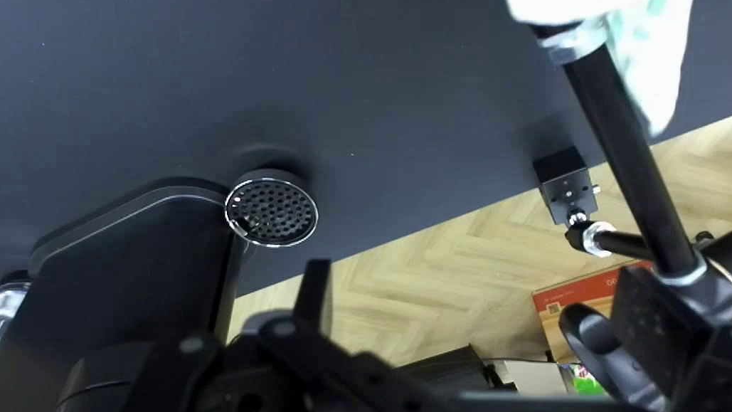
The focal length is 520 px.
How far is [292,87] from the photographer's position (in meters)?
0.46

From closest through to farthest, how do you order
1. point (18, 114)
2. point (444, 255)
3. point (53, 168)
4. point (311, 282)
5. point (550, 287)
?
point (311, 282) < point (18, 114) < point (53, 168) < point (444, 255) < point (550, 287)

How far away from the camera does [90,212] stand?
552 mm

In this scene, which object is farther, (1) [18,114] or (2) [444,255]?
(2) [444,255]

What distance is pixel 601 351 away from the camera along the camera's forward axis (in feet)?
0.89

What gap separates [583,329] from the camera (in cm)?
27.9

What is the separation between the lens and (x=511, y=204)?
1.57 m

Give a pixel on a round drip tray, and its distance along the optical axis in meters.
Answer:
(272,208), 0.514 meters

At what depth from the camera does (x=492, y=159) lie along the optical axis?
52.1 centimetres

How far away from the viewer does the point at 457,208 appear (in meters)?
0.56

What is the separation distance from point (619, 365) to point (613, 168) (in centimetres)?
10.3

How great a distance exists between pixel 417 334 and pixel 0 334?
163.2 centimetres

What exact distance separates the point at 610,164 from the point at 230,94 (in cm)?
32.7

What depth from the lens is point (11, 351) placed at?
479mm

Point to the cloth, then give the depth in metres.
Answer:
[621,13], 0.215 metres

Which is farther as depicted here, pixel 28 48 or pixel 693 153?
pixel 693 153

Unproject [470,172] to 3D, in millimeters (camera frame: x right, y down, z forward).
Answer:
(107, -34, 531)

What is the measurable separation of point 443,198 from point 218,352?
1.514 ft

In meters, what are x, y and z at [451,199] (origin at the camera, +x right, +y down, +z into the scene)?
(0.091, -0.007, 0.555)
